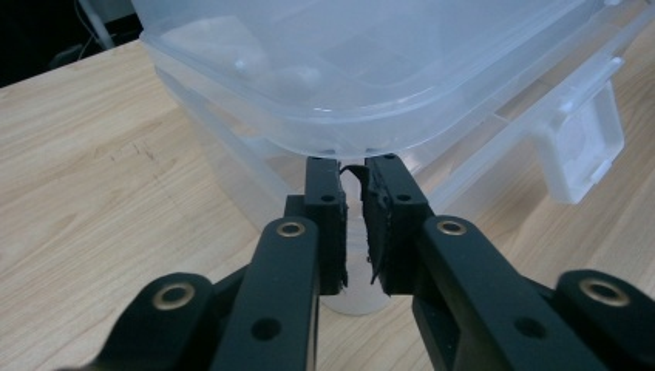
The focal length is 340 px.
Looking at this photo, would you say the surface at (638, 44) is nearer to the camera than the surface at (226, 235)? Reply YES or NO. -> NO
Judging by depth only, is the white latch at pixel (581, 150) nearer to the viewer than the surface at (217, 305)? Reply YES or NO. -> NO
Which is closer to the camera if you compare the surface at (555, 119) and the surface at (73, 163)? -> That would be the surface at (555, 119).
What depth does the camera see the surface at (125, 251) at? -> 23.0 centimeters from the camera.
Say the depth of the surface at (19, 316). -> The camera is 20.4 centimeters from the surface at (19, 316).
